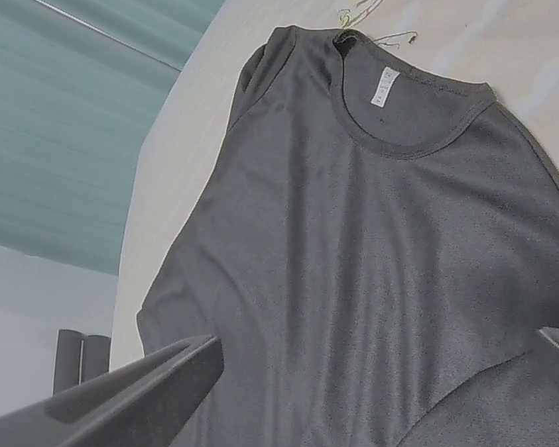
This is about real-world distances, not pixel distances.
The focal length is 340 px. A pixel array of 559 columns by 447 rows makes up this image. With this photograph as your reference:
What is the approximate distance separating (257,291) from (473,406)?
0.717 ft

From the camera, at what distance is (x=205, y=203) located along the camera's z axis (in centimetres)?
49.8

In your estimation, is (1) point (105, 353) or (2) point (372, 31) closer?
(2) point (372, 31)

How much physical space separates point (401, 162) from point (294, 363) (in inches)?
6.62

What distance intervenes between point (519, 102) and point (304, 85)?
9.40 inches

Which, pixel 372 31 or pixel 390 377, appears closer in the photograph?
pixel 390 377

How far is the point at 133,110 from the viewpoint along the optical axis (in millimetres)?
1716

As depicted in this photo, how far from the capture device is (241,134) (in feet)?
1.450

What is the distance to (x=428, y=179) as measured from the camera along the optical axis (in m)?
0.192

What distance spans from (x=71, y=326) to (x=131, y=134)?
130.8 cm

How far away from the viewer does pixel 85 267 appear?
246.7cm

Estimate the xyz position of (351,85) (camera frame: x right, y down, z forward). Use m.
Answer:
(0.060, -0.121, 0.282)

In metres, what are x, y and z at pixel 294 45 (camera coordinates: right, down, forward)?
(0.011, -0.213, 0.383)

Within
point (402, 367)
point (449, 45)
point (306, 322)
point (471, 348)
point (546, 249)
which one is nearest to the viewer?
point (546, 249)

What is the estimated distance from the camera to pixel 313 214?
11.13 inches

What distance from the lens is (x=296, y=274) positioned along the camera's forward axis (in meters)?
0.281

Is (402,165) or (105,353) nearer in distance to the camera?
(402,165)

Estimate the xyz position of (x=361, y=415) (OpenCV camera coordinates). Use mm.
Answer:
(44, 117, 193)

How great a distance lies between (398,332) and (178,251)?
1.385ft

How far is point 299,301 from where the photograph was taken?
26.9 cm

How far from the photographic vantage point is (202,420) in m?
0.367

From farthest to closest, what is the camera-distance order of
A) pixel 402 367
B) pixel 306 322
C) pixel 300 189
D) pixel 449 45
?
pixel 300 189
pixel 306 322
pixel 449 45
pixel 402 367
